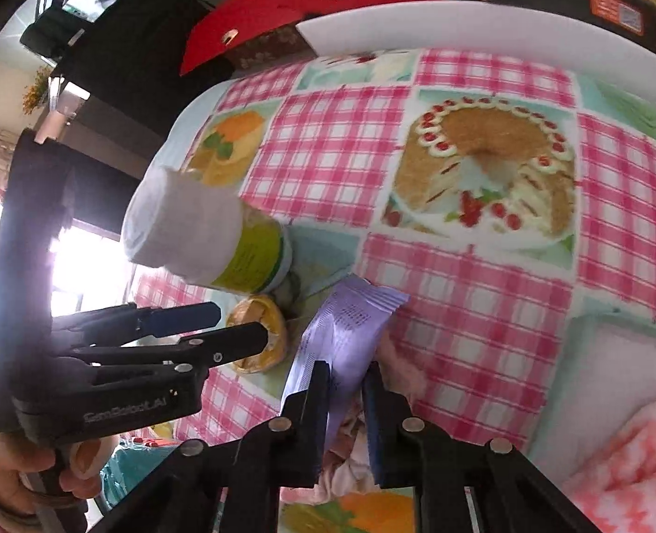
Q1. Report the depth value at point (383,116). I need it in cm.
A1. around 18.6 centimeters

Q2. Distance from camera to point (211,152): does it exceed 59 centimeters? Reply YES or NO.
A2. NO

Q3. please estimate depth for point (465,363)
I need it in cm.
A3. around 12.5 centimeters

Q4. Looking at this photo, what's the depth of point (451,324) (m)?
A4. around 0.135 meters

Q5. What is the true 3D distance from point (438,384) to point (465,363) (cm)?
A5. around 1.8 centimeters

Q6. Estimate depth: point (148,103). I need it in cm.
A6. around 42.7 centimeters

